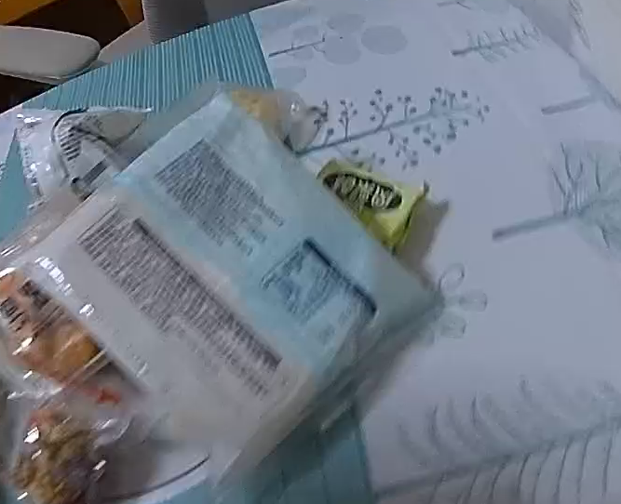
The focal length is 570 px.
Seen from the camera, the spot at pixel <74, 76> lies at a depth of 49.1 centimeters.
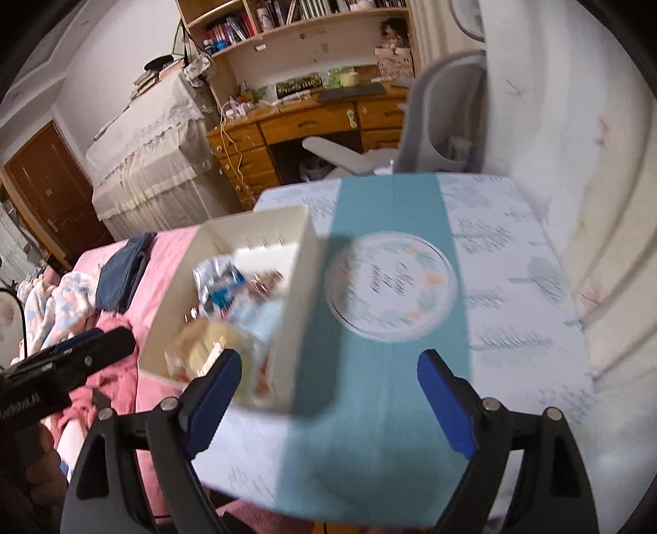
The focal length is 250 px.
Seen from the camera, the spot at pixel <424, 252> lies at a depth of 39.5 centimeters.
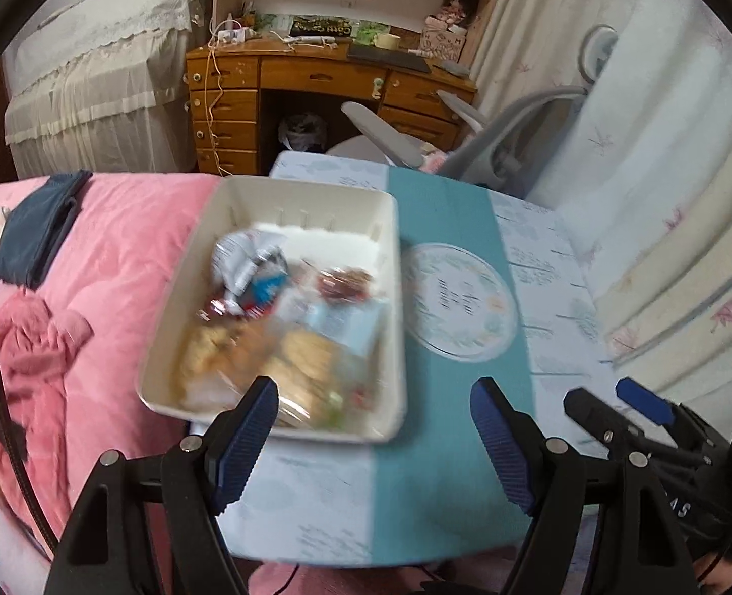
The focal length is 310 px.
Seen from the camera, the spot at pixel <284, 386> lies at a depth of 24.0 centimeters.
